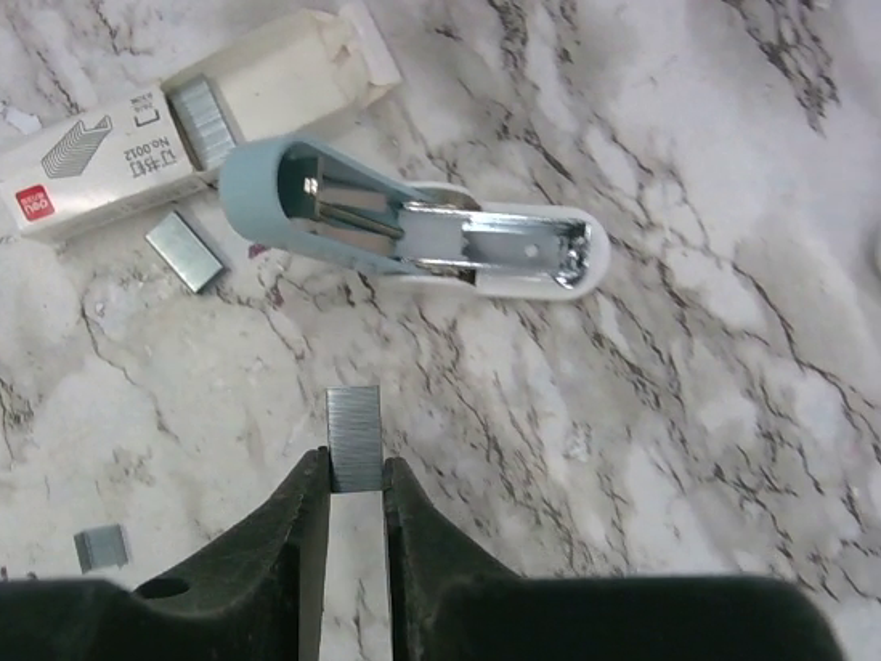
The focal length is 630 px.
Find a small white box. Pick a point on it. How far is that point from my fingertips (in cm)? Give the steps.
Where the fingertips would meet: pixel (360, 472), depth ≈ 14.9 cm
Small white box: pixel (310, 68), depth ≈ 19.1 cm
Forward = object depth - fingertip depth = 19.1 - 14.9 = 4.2 cm
Right of the fingertips ≈ -1.7 cm
Down from the fingertips ≈ -11.8 cm
Distance = √(forward² + right² + down²) = √(4.2² + (-1.7)² + (-11.8)²) = 12.6 cm
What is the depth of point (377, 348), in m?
0.196
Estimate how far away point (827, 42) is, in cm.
18.4
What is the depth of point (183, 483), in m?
0.201
